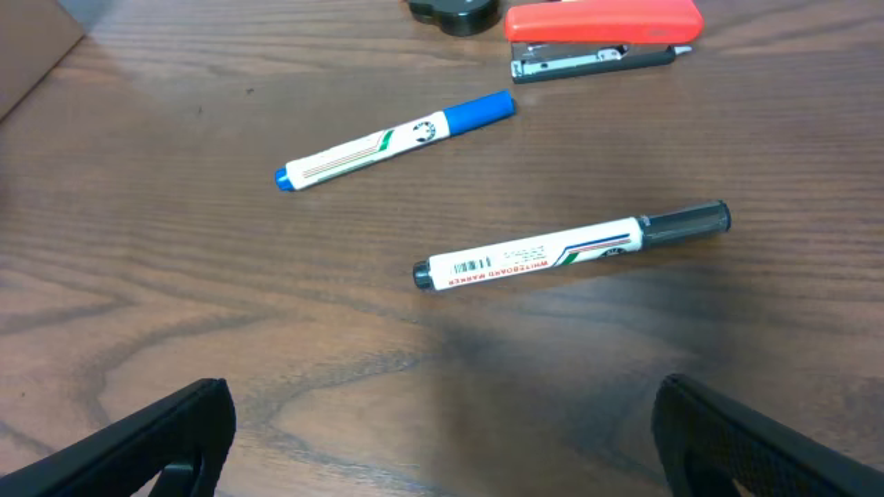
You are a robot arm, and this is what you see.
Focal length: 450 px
If the camera image were accidentally flipped horizontally twice, which side of the gripper would the red stapler located at [584, 36] be on, right or left?
Right
Compared with the right side of the image, does the left side show more or less of the red stapler located at [584, 36]?
Less
